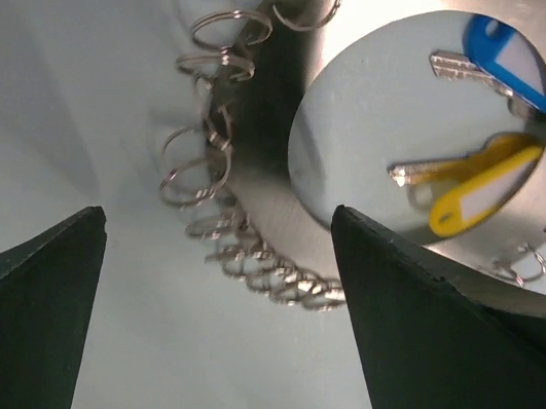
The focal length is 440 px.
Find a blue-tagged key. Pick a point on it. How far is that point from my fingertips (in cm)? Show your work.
Where the fingertips would meet: at (219, 215), depth ≈ 14.9 cm
Blue-tagged key: at (500, 49), depth ≈ 13.5 cm
Ahead = object depth - fingertip depth = 13.5 - 14.9 = -1.4 cm
Right of the fingertips ≈ 8.6 cm
Down from the fingertips ≈ -5.2 cm
Total distance = √(ahead² + right² + down²) = √((-1.4)² + 8.6² + (-5.2)²) = 10.1 cm
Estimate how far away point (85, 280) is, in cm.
12.5
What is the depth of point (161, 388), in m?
0.216
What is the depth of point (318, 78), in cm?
14.2
